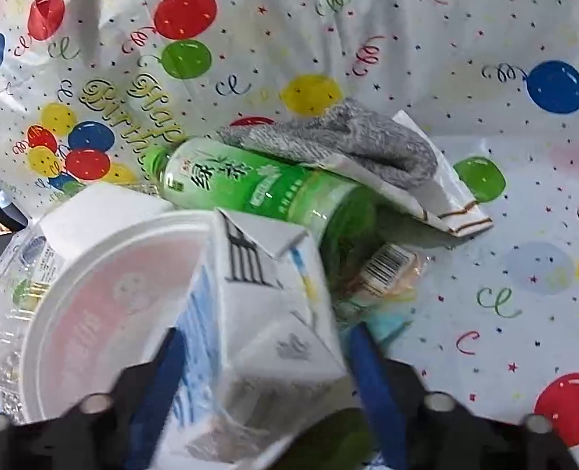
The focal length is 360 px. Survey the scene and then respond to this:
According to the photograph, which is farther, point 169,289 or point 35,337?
point 169,289

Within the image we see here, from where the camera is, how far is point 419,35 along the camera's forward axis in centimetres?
21.9

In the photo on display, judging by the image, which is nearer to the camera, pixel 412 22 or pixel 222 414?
pixel 222 414

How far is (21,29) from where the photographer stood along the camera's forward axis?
212mm

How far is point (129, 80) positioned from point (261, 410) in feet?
0.914

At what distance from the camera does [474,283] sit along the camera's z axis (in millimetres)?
204

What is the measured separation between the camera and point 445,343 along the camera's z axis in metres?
0.184

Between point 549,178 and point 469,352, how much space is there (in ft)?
0.566

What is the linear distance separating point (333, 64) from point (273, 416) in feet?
0.794

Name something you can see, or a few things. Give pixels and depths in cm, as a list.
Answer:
- barcoded wrapper (388, 263): 23.0 cm
- green tea bottle (255, 188): 21.5 cm
- grey cloth (353, 141): 19.7 cm

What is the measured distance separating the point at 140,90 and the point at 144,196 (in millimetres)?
102

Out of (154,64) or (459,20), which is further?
(154,64)

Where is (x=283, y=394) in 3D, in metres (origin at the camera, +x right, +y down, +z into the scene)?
(-0.001, 0.044, 0.092)

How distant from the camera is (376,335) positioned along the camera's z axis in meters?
0.198

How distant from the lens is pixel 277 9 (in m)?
0.221

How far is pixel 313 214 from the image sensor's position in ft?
0.618

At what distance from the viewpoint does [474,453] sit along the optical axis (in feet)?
0.185

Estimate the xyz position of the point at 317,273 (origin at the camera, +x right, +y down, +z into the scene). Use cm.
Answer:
(1.0, 1.4, 12.6)
